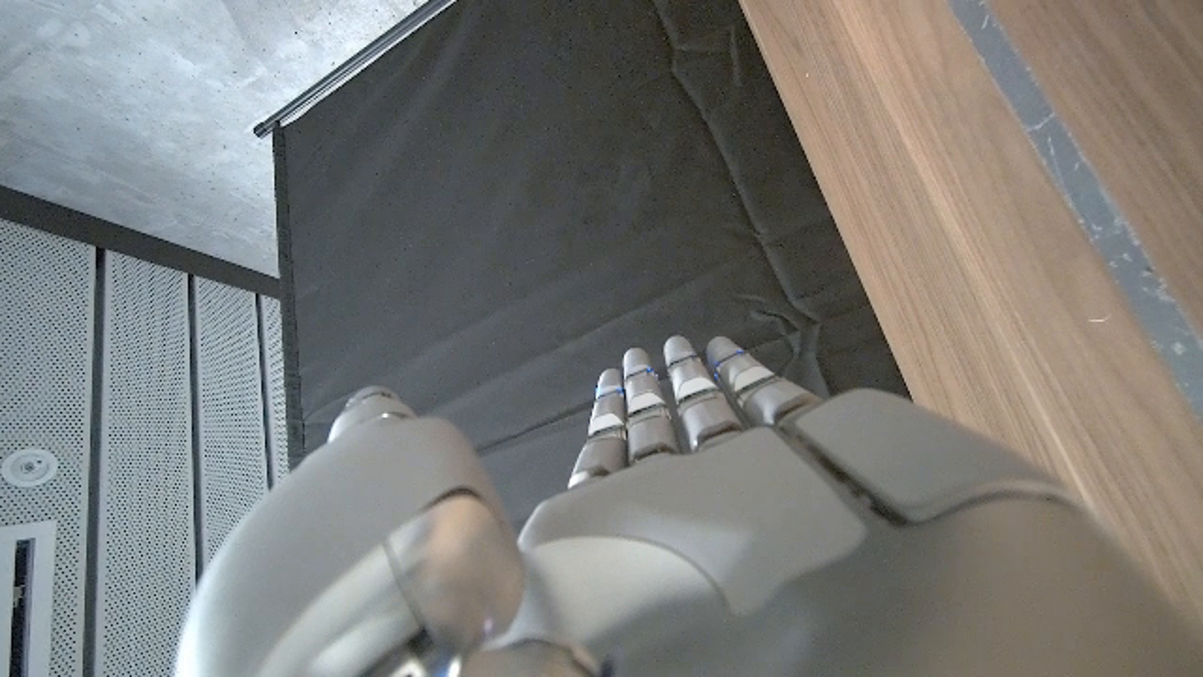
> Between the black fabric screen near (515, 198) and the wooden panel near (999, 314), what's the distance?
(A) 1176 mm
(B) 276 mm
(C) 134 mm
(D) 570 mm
(D) 570 mm
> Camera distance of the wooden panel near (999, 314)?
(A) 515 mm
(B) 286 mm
(B) 286 mm
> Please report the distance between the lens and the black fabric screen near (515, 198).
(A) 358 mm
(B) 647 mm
(B) 647 mm
